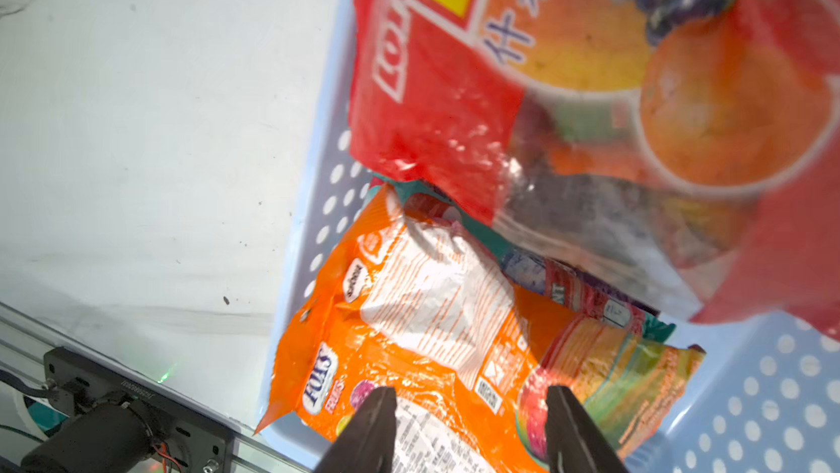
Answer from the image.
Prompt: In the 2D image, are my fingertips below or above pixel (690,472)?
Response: above

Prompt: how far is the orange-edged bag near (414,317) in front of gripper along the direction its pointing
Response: around 1.7 in

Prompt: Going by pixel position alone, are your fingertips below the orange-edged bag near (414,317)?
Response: yes

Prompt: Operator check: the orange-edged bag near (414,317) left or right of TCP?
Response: left

